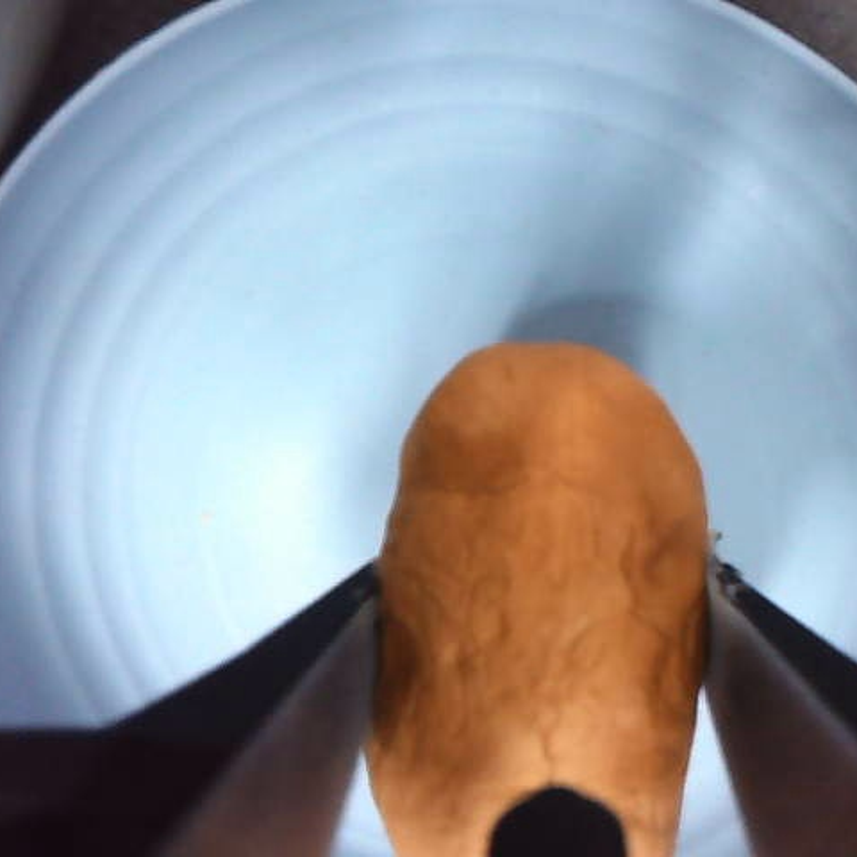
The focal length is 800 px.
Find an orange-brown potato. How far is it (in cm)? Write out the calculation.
Location: (549, 536)
Opposite edges: (382, 593), (704, 614)
Size in the image = √((704 - 382)² + (614 - 593)²) = 323 px
Physical size ≈ 4.6 cm
Distance = focal length · physical size / size in the image = 800 · 4.6 / 323 = 11.4 cm
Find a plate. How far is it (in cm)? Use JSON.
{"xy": [306, 200], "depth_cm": 14.7}
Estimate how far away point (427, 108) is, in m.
0.141
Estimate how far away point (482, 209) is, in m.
0.150
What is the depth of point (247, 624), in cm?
16.7
